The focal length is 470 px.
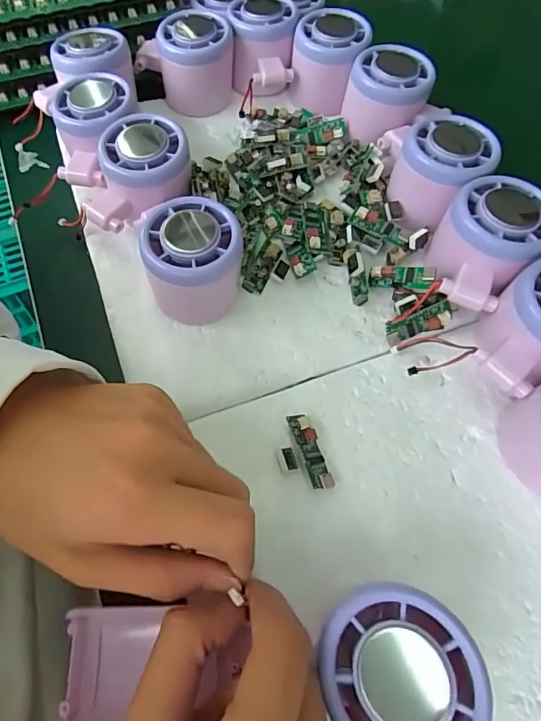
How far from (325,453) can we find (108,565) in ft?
0.396

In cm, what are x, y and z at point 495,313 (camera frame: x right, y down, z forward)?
(12.1, -2.8, 27.5)

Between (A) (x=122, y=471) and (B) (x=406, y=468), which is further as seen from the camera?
(B) (x=406, y=468)

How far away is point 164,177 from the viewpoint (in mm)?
267

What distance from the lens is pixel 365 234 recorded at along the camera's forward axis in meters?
0.309

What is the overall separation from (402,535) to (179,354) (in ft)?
0.494

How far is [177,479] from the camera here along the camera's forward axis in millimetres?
183

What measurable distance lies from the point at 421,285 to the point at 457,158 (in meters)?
0.078

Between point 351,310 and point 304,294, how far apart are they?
30 mm

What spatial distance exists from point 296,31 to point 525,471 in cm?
32.6

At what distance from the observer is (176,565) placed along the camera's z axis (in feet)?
0.643

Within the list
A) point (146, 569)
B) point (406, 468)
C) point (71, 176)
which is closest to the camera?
point (146, 569)

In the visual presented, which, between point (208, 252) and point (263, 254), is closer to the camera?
point (208, 252)

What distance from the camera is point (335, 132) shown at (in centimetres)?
34.1

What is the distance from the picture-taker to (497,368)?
0.259 m

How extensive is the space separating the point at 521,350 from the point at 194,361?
0.566 feet

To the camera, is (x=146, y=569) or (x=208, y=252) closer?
(x=146, y=569)

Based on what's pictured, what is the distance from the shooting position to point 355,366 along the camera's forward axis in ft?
0.936

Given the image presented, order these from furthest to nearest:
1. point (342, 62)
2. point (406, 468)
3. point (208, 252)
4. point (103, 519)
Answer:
point (342, 62) → point (406, 468) → point (208, 252) → point (103, 519)

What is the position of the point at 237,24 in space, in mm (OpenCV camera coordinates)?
(-26, -249, 325)

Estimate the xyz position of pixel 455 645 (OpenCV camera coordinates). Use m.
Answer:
(0.061, 0.097, 0.181)

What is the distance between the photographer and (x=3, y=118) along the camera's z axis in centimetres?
33.2

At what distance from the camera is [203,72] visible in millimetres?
322
